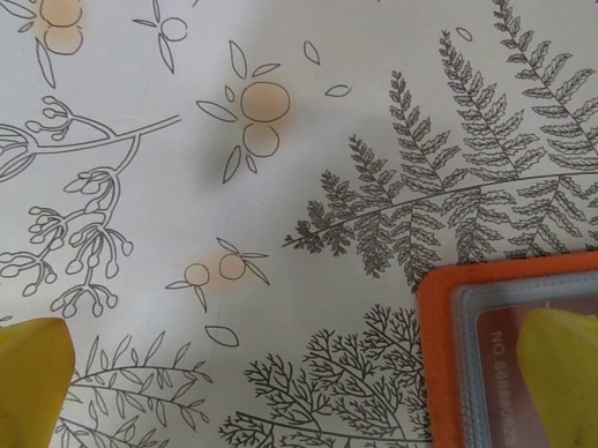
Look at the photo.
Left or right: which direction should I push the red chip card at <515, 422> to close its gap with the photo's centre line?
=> Left.
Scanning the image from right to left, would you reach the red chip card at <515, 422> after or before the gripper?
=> Before.
